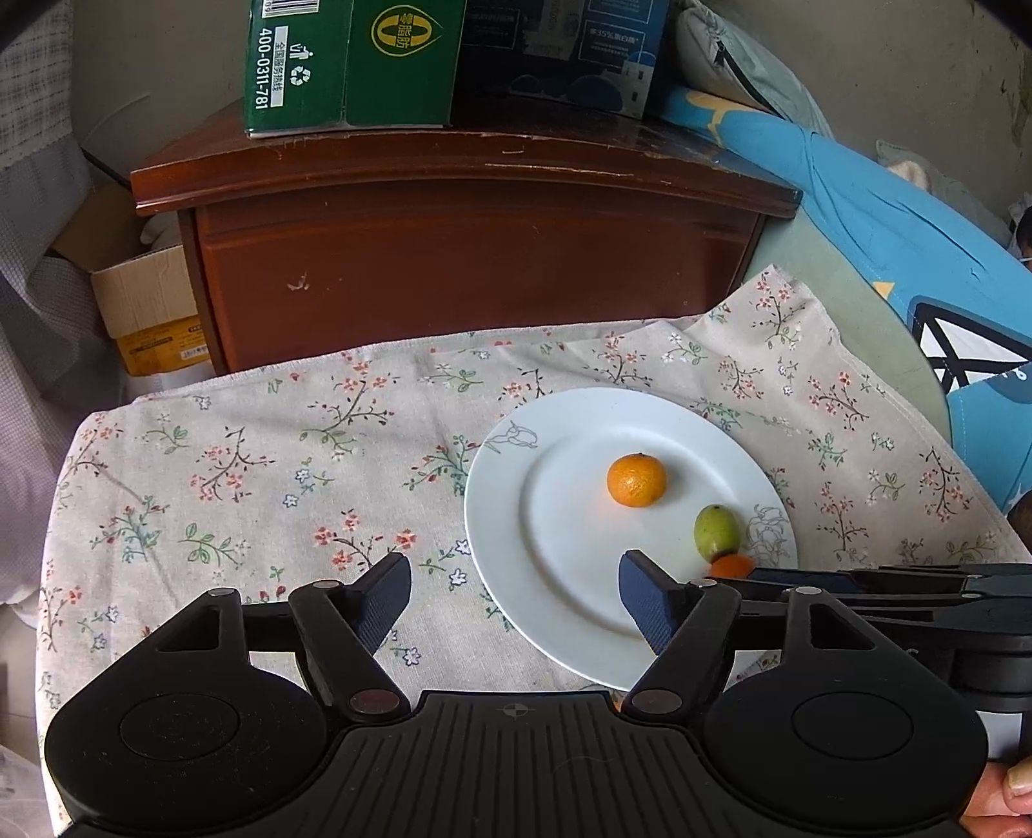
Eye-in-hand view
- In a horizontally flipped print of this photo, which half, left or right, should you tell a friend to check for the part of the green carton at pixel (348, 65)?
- right
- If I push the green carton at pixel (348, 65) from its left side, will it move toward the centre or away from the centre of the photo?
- toward the centre
